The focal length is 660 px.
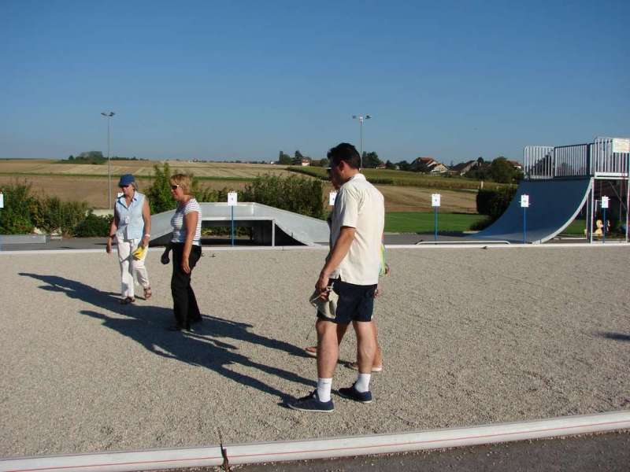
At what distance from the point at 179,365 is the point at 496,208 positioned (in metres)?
38.6

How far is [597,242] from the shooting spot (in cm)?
2320

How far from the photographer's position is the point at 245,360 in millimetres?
6305

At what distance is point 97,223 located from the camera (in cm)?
2817

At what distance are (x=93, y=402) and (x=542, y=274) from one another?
9.92 meters

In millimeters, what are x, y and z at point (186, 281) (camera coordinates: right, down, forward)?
(-1419, 499, 7312)

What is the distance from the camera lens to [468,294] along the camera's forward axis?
1030cm

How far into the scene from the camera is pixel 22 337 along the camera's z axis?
725cm

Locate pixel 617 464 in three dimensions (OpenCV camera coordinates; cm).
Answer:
(187, 141, 409)

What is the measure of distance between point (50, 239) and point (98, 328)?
20132 mm

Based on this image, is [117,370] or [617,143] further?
[617,143]

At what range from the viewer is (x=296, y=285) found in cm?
1116

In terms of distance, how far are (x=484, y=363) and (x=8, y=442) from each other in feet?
13.3

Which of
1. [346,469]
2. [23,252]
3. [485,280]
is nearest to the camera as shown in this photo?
[346,469]

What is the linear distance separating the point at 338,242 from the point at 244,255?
12.1 m

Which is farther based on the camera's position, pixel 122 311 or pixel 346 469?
pixel 122 311

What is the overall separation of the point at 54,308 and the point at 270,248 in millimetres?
9491

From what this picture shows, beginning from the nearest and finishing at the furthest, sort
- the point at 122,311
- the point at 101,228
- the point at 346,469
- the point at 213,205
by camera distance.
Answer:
1. the point at 346,469
2. the point at 122,311
3. the point at 213,205
4. the point at 101,228

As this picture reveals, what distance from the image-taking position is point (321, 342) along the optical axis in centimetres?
475

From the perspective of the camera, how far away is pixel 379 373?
5.88m

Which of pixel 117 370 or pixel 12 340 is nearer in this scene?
pixel 117 370

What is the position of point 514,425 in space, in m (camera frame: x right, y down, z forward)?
(1.35, 1.29, 4.50)

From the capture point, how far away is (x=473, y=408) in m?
4.95
